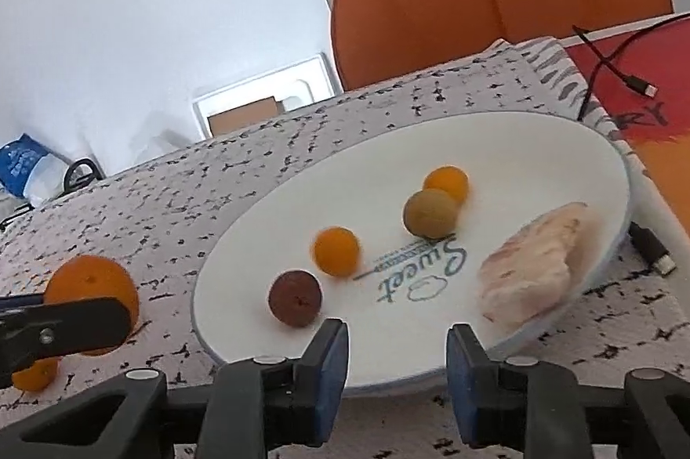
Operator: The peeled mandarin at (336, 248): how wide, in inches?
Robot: 1.0 inches
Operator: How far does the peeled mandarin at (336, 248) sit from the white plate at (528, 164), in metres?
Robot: 0.108 metres
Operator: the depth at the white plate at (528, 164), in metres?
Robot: 0.300 metres
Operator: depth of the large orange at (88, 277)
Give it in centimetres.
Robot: 21.1 centimetres
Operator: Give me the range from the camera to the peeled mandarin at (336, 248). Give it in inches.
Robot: 11.5 inches
